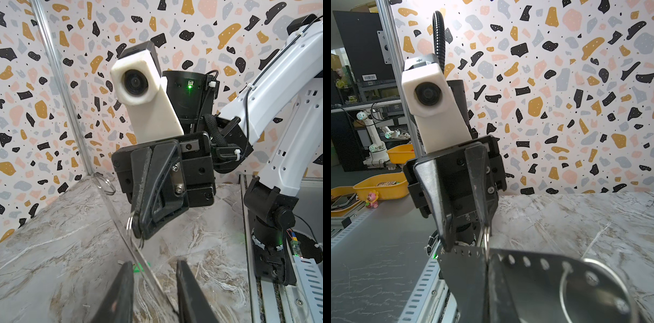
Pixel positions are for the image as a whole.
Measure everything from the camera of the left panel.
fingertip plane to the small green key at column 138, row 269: 8 inches
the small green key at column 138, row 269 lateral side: Left
